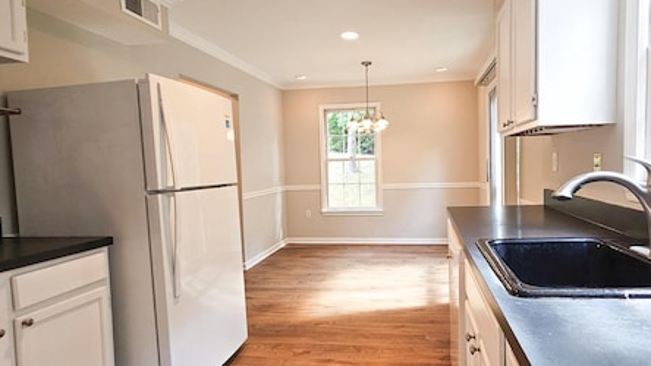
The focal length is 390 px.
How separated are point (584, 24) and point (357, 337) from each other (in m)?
2.33

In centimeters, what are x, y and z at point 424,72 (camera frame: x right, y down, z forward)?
(141, -155, 526)

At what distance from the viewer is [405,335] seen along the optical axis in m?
2.70

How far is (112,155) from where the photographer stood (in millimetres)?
2022

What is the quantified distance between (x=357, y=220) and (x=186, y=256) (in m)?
4.00

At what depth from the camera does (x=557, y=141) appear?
212cm

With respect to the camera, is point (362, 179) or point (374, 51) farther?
point (362, 179)

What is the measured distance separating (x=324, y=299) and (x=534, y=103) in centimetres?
261

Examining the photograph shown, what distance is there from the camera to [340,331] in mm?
2859

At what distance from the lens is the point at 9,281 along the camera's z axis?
159 cm

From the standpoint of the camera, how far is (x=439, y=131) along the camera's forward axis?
5.56 m

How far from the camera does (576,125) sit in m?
1.53

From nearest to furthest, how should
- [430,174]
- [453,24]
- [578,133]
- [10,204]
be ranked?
[578,133] < [10,204] < [453,24] < [430,174]

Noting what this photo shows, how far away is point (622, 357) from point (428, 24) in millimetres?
3392

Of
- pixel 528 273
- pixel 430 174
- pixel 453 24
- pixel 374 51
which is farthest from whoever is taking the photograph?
pixel 430 174

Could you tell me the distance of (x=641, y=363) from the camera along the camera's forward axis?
1.75ft

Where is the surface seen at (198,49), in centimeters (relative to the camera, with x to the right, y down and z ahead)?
(-120, -131, 393)

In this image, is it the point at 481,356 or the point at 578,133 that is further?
the point at 578,133

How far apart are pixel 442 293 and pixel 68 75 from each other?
3.31 m

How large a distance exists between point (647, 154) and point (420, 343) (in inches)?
71.9

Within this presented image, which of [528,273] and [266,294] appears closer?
[528,273]

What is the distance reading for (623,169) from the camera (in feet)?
4.61

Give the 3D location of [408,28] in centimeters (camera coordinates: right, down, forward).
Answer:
(80, -146, 355)
